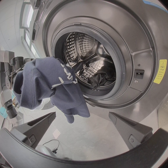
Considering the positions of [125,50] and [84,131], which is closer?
[125,50]

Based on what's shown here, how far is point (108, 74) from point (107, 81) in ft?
0.173

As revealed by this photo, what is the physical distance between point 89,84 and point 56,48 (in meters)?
0.276

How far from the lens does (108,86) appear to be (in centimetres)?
26.7

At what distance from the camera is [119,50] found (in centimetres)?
9.2

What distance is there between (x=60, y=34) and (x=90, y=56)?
360mm

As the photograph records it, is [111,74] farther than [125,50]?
Yes

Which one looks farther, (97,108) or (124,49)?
(97,108)

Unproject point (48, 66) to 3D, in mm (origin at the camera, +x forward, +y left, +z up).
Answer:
(110, 80, 39)

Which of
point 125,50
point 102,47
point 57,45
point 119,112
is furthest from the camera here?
point 102,47

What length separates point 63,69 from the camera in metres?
0.123

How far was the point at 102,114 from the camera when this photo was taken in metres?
0.399

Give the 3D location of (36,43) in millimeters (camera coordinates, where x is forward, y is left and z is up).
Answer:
(238, 297, 254)

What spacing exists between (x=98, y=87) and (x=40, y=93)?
0.949 ft

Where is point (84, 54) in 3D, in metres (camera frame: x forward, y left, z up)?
(0.473, -0.010, 0.269)

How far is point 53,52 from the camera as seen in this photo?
21.2cm

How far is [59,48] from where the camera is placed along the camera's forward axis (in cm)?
21.3

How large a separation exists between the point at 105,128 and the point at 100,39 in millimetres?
561

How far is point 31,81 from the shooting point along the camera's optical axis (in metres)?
0.082

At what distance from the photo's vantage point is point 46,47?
21.7 centimetres

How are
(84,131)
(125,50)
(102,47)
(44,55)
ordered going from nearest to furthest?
(125,50) < (44,55) < (102,47) < (84,131)

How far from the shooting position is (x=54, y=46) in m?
0.179

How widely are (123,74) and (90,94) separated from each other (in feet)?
0.724
